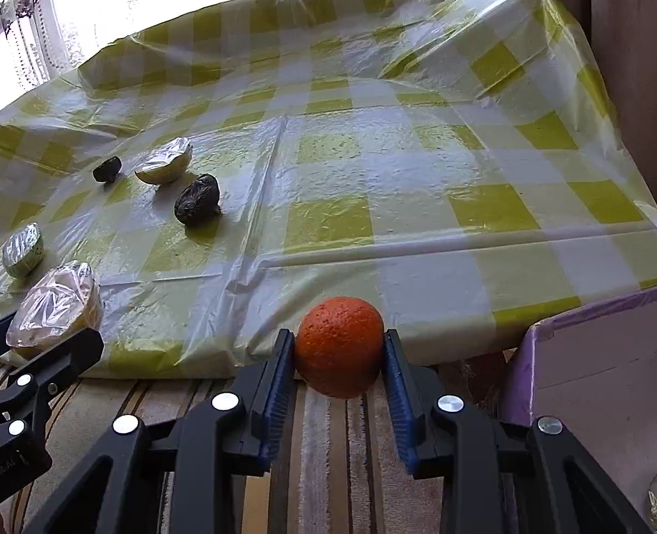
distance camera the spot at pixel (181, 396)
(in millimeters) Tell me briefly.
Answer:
In camera coordinates, the spot at pixel (181, 396) has a depth of 164 millimeters.
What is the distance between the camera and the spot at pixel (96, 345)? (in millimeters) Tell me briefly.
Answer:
Measured from the camera, the spot at pixel (96, 345) is 126 millimeters away.
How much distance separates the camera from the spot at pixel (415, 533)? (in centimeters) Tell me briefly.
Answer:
Relative to the camera, the spot at pixel (415, 533) sits at a depth of 9.9 centimeters.
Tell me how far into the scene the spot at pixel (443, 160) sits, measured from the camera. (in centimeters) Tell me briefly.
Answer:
The camera is separated from the spot at pixel (443, 160) by 25.8 centimeters.
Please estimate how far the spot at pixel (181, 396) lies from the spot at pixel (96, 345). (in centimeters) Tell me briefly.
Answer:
The distance from the spot at pixel (181, 396) to the spot at pixel (96, 345) is 5.8 centimeters.
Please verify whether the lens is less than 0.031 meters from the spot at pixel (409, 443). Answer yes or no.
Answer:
No
